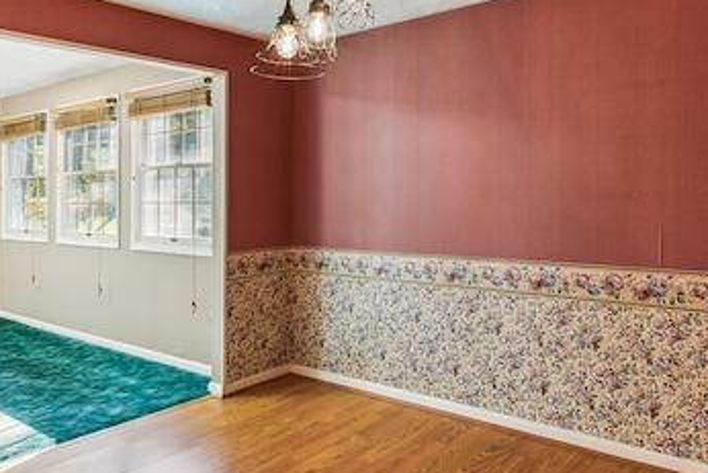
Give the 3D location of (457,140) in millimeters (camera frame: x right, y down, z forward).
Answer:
(677, -630, 3470)

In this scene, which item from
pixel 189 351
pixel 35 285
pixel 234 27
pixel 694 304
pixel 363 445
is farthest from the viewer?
pixel 35 285

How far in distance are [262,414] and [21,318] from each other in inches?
166

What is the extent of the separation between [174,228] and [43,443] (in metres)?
1.89

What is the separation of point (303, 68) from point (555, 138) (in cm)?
210

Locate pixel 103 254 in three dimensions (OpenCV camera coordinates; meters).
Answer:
(-2.30, 0.12, 5.58)

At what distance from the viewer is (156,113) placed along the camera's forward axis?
15.9 ft

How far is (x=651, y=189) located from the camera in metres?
2.70

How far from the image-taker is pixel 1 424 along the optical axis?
3.83m

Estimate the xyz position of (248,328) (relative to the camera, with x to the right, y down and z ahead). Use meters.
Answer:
(-0.74, 0.64, 4.29)

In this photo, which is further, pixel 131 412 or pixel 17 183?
pixel 17 183

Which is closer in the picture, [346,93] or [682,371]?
[682,371]

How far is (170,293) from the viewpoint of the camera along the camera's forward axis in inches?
195

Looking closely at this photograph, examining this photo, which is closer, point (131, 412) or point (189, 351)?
point (131, 412)

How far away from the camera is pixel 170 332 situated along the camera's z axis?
498cm

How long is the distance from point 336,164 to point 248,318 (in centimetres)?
129

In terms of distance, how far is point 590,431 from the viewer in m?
3.03

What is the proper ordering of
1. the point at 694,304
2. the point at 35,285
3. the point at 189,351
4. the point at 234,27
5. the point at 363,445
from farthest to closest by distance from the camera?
the point at 35,285 → the point at 189,351 → the point at 234,27 → the point at 363,445 → the point at 694,304

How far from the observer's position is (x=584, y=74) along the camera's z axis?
9.46 feet

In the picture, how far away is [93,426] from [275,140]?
220 cm

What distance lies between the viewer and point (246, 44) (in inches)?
163

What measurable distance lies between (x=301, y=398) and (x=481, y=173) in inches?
78.0

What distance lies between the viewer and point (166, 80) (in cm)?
474
